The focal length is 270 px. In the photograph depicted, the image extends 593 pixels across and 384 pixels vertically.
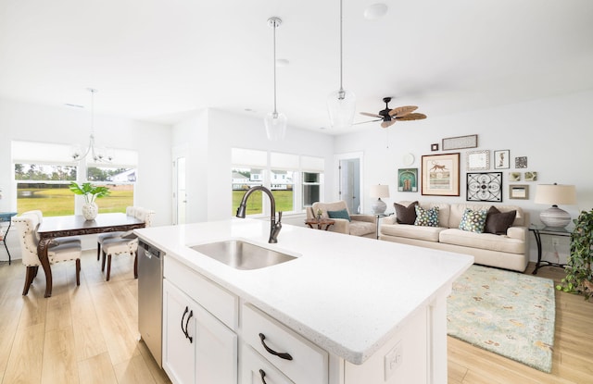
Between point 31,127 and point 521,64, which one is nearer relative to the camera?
point 521,64

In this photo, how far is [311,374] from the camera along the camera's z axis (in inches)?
29.7

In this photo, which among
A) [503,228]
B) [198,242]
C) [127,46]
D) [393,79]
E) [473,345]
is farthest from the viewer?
[503,228]

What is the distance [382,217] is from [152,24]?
17.9 feet

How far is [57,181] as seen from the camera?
15.9 ft

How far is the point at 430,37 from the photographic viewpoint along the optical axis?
2.48 m

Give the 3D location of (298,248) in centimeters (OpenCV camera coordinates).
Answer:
(1, 33, 159)

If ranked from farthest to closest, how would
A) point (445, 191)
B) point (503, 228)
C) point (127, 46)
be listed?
1. point (445, 191)
2. point (503, 228)
3. point (127, 46)

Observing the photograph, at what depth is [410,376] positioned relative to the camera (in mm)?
1005

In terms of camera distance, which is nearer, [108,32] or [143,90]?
[108,32]

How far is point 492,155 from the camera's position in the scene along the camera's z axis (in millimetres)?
4750

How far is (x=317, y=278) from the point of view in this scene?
1.09 m

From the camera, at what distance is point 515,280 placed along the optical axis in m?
3.49

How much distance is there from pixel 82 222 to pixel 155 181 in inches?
97.8

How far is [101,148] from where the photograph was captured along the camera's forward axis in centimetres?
427

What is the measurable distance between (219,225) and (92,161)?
433 cm

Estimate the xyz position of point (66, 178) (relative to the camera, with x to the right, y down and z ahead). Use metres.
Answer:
(-4.22, -0.25, 4.95)

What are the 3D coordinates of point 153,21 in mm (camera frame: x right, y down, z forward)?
(-1210, -1441, 2283)

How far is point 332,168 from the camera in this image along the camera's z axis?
23.9 feet

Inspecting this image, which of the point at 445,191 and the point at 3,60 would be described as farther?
the point at 445,191

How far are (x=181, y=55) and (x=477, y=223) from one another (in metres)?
4.79

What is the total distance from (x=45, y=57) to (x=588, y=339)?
577 centimetres

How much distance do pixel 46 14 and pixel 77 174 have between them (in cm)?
366
